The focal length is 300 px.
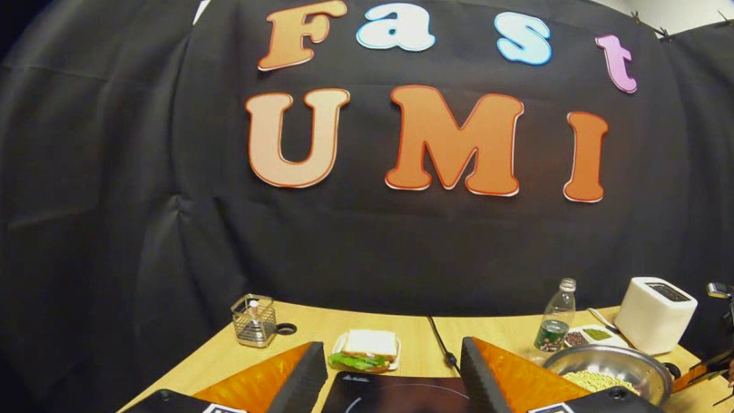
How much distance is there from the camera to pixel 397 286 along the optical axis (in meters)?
0.750

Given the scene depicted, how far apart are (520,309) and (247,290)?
2.762ft

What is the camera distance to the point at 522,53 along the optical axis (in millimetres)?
592

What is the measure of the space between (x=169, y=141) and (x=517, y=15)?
1120 millimetres

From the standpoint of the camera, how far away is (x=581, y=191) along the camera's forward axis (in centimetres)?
61.4

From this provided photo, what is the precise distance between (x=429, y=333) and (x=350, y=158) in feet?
1.730

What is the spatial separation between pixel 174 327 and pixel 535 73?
1.323 meters

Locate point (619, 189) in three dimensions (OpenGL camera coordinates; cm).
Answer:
(70.3, 6.1, -58.7)

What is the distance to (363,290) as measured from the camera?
2.533 ft

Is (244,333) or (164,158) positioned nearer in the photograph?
(244,333)

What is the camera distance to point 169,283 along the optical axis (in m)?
0.706

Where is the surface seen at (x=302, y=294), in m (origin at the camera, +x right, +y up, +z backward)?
(-0.193, -0.293, -0.810)

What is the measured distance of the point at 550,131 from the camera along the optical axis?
61.0 cm

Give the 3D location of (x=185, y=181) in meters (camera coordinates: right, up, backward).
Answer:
(-0.563, 0.088, -0.773)

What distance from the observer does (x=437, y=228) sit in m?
0.704

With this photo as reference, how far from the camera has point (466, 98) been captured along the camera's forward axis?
2.107 feet

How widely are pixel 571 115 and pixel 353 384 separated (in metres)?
0.843

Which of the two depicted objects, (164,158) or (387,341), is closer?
(387,341)

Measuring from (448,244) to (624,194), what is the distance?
21.97 inches

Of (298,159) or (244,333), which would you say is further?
(298,159)

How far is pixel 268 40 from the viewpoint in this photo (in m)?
0.697
